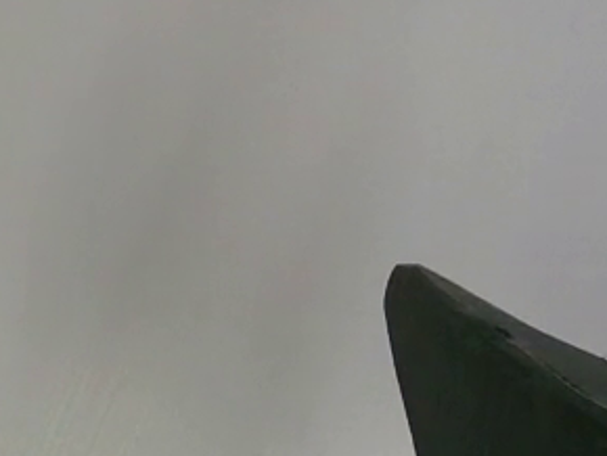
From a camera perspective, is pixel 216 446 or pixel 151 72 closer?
pixel 216 446

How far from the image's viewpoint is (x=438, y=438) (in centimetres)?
13.1

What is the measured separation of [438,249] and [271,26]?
0.493 feet

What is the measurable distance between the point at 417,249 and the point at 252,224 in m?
0.08

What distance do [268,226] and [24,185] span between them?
135 mm

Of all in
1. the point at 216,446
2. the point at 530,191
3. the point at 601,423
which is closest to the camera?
the point at 601,423

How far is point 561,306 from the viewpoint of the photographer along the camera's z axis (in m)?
0.42

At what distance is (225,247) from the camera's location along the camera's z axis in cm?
42.4

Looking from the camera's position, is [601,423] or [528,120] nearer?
[601,423]

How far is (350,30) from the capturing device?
452 mm

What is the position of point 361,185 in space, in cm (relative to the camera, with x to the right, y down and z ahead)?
(2.8, -2.3, 43.2)

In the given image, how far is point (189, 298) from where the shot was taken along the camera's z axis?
0.42 meters

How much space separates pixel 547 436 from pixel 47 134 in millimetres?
386

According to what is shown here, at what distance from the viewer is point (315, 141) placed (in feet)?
1.43

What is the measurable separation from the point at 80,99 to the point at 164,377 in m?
0.16

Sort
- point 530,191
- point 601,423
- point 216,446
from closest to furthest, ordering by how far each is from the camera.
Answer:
point 601,423
point 216,446
point 530,191

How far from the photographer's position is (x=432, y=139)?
438 millimetres

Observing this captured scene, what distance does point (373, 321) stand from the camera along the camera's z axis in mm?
417

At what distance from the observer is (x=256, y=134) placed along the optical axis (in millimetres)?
438

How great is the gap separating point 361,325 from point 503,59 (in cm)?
15.9

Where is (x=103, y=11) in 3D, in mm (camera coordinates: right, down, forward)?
(-114, -125, 454)

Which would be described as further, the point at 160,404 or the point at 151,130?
the point at 151,130

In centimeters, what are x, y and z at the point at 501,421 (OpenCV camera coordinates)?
(2.4, 2.4, 11.0)
